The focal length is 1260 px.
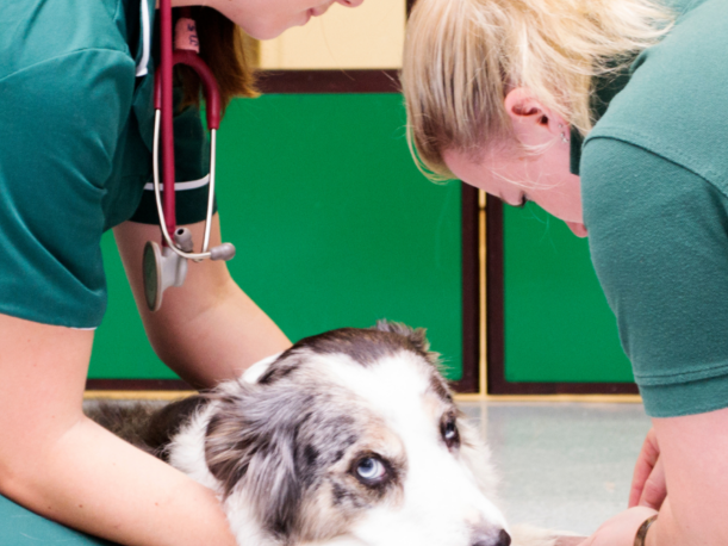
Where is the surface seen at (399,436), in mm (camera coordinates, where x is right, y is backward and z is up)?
(41, -1480, -192)

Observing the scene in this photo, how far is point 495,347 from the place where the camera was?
4.07 metres

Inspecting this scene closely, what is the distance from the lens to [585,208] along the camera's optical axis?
1188mm

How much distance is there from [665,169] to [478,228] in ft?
9.63

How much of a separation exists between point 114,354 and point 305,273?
0.67 meters

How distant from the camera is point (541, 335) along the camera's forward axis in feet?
13.3

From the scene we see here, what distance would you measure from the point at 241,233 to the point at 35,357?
8.80ft

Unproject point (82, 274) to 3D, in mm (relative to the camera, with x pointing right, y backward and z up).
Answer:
(-312, -1388, -2)

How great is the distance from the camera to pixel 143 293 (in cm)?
183

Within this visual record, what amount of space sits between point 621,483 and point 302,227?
5.11 feet

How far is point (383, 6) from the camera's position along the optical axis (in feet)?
13.6

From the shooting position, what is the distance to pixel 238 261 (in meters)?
4.03

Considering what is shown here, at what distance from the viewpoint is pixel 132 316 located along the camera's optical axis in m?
4.00

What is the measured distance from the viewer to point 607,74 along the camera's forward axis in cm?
126

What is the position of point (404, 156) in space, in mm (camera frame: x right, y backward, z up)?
(126, -3995, 366)

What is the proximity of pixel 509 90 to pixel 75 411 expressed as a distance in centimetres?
60

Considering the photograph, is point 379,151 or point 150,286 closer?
point 150,286

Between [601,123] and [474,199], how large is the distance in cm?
286

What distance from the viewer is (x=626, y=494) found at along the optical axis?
2.73 metres

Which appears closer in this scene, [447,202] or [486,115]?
[486,115]

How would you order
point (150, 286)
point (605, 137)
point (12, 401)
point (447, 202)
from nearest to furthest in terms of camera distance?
point (605, 137), point (12, 401), point (150, 286), point (447, 202)

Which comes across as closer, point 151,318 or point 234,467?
point 234,467

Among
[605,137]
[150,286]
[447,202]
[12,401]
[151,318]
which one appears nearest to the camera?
[605,137]
